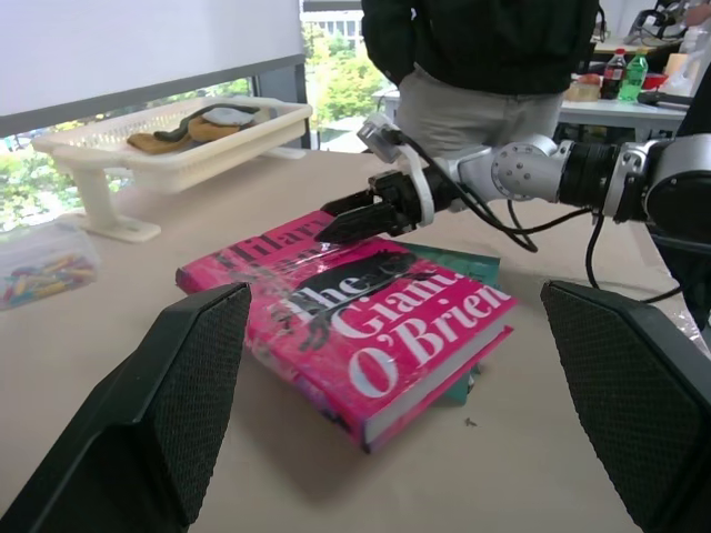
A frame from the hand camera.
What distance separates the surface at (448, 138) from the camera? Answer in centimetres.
Approximately 94.1 cm.

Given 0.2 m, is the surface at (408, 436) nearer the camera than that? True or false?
False.

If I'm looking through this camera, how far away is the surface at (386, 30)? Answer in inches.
Approximately 34.2 in.

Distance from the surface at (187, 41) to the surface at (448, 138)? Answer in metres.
Approximately 0.596 m.

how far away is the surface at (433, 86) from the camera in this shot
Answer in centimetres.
Approximately 91.6 cm.

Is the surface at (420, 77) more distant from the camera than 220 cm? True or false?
False.

